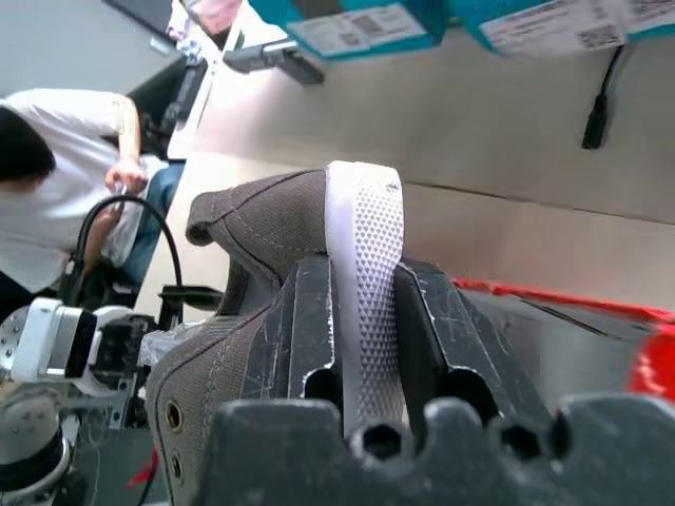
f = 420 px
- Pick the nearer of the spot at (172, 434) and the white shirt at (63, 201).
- The spot at (172, 434) sits closer.
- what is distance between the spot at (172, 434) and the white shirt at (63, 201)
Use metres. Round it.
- About 1.18 m, straight-line.
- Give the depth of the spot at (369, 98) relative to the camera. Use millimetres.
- 411 mm or so.
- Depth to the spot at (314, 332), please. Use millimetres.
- Around 66 mm.
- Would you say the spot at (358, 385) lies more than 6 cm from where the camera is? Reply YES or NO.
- YES
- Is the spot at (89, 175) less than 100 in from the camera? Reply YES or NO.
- YES
